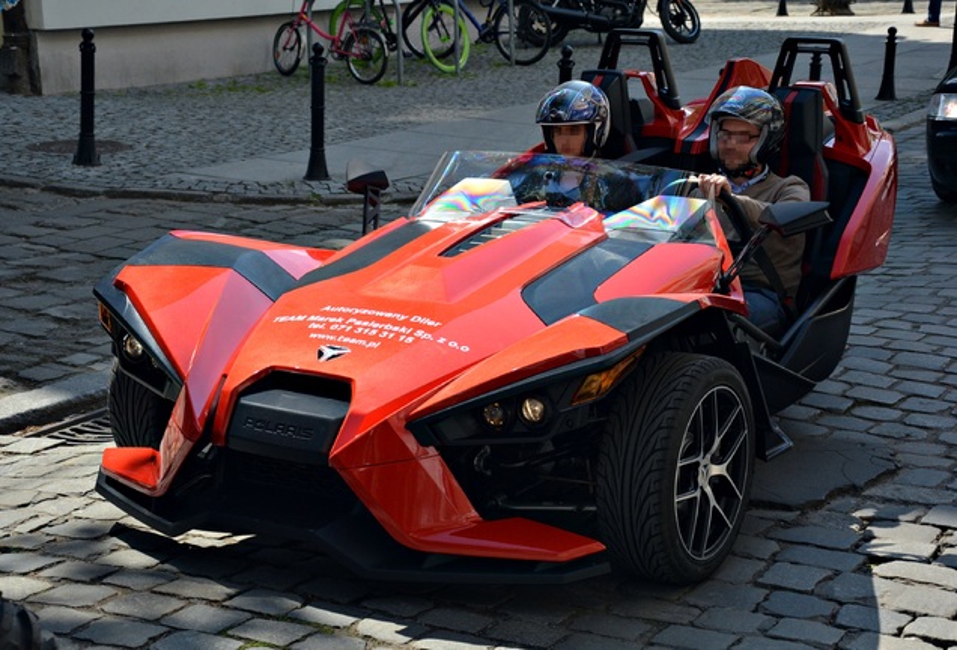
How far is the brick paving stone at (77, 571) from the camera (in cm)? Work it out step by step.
Edges: (39, 575), (116, 569)
True span ≈ 24.4 cm
Span in the image = sqrt((116 - 39)^2 + (575 - 569)^2) = 77 px
Focal length ≈ 1610 px
Distance from the camera = focal length * true span / span in the image = 1610 * 24.4 / 77 = 510.2 cm
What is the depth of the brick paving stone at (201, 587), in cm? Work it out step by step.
Edges: (160, 585), (235, 594)
True span ≈ 23.1 cm
Span in the image = sqrt((235 - 160)^2 + (594 - 585)^2) = 76 px
Distance from the camera = focal length * true span / span in the image = 1610 * 23.1 / 76 = 489.4 cm
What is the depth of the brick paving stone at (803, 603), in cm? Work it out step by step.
Edges: (764, 601), (835, 611)
True span ≈ 21.9 cm
Span in the image = sqrt((835 - 764)^2 + (611 - 601)^2) = 72 px
Distance from the camera = focal length * true span / span in the image = 1610 * 21.9 / 72 = 489.7 cm
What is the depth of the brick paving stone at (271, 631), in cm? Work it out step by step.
Edges: (229, 634), (313, 628)
True span ≈ 24.2 cm
Span in the image = sqrt((313 - 229)^2 + (634 - 628)^2) = 84 px
Distance from the camera = focal length * true span / span in the image = 1610 * 24.2 / 84 = 463.8 cm
